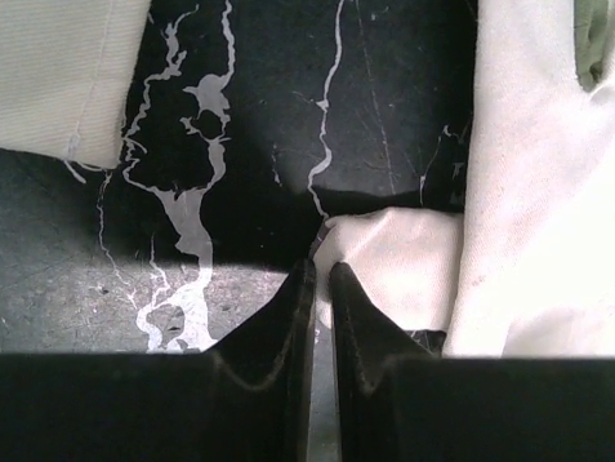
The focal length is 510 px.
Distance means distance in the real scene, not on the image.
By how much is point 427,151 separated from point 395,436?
12.4 cm

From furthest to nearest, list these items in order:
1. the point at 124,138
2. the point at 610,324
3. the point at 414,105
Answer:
the point at 610,324, the point at 414,105, the point at 124,138

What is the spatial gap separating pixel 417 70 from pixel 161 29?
6.7 cm

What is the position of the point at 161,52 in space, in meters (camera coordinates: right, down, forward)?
(-0.031, -0.038, 0.106)

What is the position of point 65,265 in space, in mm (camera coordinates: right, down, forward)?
(-58, 8, 123)

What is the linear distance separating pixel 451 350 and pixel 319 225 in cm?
7.2

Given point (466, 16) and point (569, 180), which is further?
point (569, 180)

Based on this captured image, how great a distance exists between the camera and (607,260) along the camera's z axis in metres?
0.198

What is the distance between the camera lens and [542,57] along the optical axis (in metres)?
0.126

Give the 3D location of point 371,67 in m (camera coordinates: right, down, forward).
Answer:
(0.017, -0.042, 0.128)

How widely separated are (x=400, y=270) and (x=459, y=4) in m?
0.078

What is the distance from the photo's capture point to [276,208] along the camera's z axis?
139mm

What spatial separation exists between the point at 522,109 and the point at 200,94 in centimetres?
8.3

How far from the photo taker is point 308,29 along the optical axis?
0.116 meters

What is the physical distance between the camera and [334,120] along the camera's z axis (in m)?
0.131

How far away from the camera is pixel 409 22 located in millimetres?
125

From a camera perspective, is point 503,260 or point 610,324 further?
point 610,324

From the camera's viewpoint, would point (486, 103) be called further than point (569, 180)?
No

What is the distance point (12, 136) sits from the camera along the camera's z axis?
95mm

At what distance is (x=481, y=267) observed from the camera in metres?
0.154

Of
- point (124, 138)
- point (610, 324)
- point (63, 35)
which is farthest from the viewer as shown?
point (610, 324)

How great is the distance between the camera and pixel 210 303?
0.481 feet

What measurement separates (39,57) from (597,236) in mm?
189
